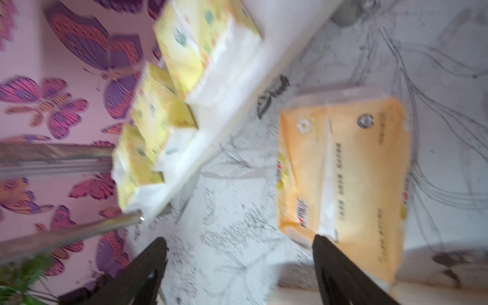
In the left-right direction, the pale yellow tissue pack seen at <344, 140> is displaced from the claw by 8.7 cm to the right.
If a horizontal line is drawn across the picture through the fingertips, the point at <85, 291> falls below it.
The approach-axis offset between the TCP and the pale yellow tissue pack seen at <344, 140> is 7.0 cm.
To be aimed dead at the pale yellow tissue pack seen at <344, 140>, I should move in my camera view up.
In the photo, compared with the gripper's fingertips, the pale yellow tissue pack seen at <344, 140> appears higher.
